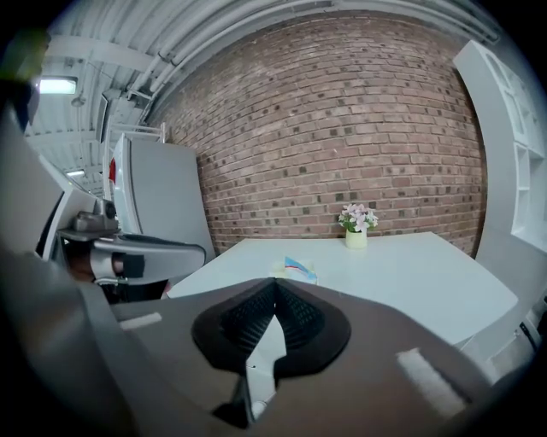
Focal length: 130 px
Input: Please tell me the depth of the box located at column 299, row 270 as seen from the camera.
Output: About 27.3 cm.
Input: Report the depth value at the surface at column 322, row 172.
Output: About 64.3 cm.
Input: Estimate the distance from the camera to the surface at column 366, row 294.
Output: About 28.4 cm.
